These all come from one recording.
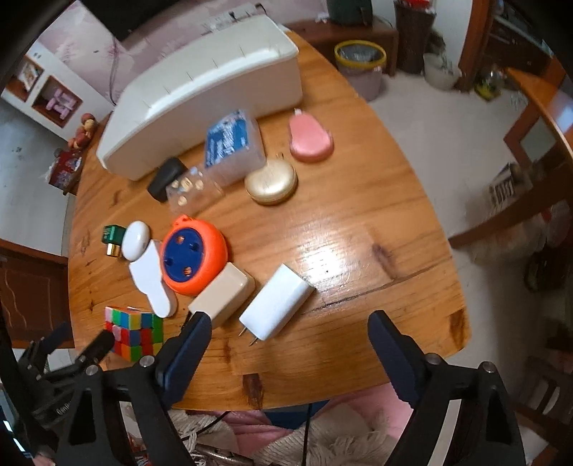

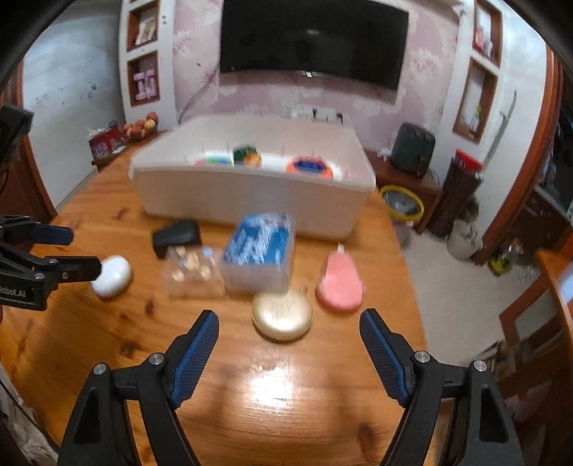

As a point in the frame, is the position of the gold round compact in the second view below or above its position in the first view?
below

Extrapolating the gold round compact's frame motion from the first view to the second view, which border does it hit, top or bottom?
bottom

